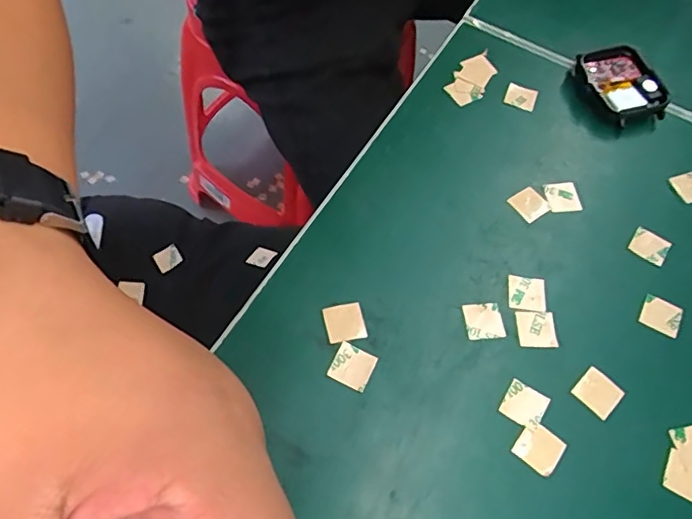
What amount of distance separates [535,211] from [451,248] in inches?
1.76

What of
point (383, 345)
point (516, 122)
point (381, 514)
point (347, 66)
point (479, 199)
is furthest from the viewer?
point (347, 66)

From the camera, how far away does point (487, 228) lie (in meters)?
0.247

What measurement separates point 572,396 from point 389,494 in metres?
0.080

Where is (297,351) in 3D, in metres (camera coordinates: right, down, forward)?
(-0.019, 0.035, 0.212)

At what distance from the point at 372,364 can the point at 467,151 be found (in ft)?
0.388

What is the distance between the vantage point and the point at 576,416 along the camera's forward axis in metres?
0.208

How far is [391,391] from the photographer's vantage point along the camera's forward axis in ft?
0.680

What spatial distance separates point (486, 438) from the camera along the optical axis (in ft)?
0.663

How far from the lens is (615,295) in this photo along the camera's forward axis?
0.234 meters

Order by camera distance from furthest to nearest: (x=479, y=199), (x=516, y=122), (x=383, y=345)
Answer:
(x=516, y=122) → (x=479, y=199) → (x=383, y=345)

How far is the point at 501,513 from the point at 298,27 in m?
0.503

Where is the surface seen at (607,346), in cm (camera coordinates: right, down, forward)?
(10.5, 3.5, 22.2)

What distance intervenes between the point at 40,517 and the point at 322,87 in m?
0.489

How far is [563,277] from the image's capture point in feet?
0.778

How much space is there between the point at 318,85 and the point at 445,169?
32.6 centimetres

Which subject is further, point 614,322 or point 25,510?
point 614,322

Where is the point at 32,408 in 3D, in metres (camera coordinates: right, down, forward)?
(-0.067, 0.032, 0.119)

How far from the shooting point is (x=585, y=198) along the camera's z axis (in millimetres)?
260

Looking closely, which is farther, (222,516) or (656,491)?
(656,491)

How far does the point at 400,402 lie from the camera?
8.09 inches

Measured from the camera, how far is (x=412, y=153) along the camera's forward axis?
0.264 metres
